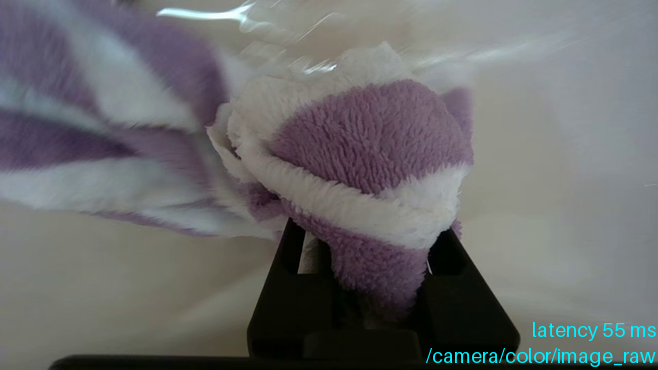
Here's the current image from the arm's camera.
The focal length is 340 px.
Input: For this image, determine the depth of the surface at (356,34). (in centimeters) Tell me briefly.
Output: Close to 18.5 centimeters.
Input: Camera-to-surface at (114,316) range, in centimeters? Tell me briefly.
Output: 17.9 centimeters.
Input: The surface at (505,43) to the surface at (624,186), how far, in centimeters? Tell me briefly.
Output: approx 10.8 centimeters
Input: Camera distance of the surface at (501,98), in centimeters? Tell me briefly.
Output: Somewhere near 20.2 centimeters.
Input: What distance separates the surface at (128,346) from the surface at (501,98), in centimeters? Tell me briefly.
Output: The distance is about 25.7 centimeters.
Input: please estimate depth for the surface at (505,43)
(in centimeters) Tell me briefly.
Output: 19.5 centimeters from the camera.
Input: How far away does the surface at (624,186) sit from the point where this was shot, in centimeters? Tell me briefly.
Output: The camera is 19.1 centimeters from the surface at (624,186).
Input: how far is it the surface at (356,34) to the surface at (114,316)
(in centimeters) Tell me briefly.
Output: They're about 20.3 centimeters apart.
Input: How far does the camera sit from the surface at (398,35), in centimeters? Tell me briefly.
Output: It's about 18.9 centimeters away.
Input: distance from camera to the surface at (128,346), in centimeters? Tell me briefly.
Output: Close to 18.2 centimeters.
